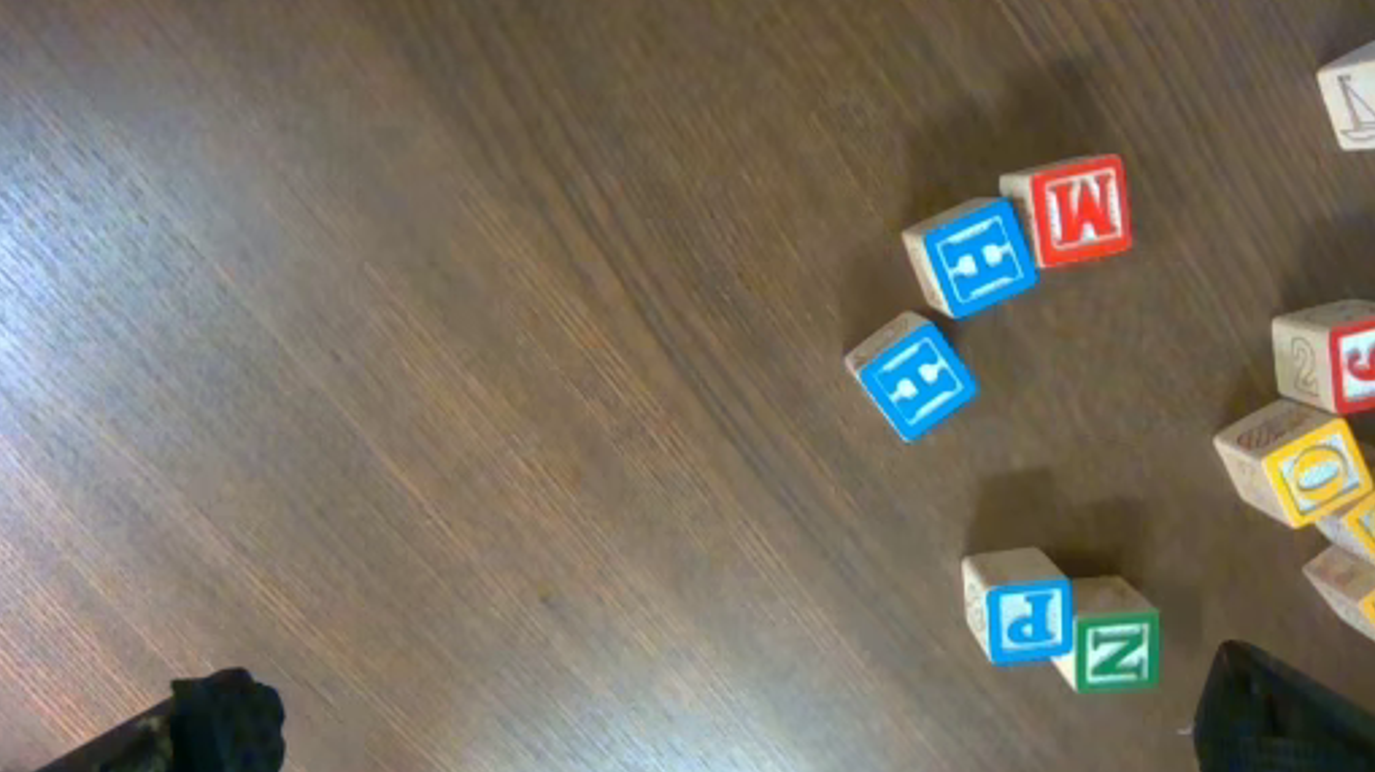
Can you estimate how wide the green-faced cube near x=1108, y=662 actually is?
I'd estimate 3.1 cm.
